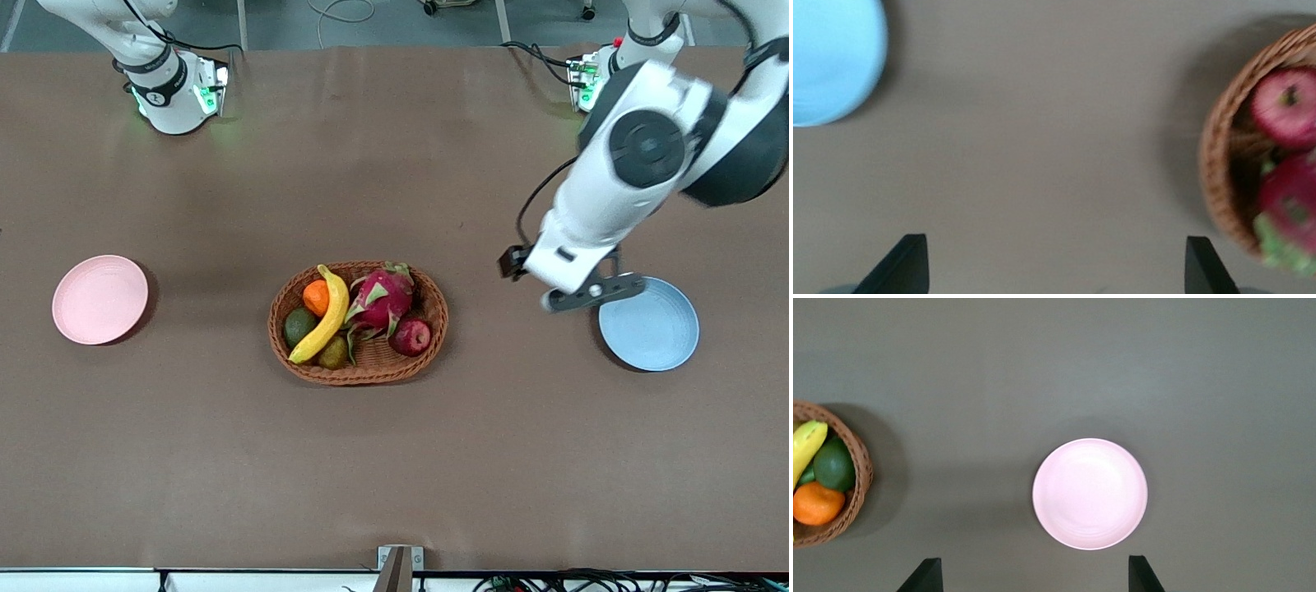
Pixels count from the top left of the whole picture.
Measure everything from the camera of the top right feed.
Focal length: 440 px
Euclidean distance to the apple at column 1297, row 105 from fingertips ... 27.3 cm
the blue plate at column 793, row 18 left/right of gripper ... left
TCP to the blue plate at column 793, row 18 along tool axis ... 26.4 cm
